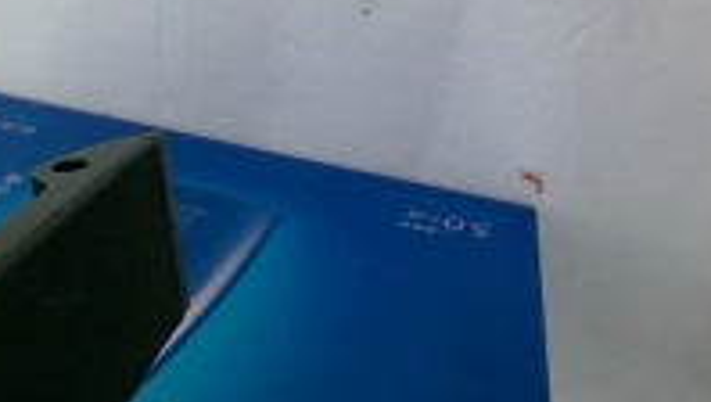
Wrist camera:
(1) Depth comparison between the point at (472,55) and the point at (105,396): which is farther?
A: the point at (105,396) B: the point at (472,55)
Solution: B
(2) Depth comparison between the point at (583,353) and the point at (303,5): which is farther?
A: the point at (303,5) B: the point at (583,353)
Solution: B
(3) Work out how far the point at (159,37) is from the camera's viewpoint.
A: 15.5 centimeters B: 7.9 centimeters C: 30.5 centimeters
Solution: C
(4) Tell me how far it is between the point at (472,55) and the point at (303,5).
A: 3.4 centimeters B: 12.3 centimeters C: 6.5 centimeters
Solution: C
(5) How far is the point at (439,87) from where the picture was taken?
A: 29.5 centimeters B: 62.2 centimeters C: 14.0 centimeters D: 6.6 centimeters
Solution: A
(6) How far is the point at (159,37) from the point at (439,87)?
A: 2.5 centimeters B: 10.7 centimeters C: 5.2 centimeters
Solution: B
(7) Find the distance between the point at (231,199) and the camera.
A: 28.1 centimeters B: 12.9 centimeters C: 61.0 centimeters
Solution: A
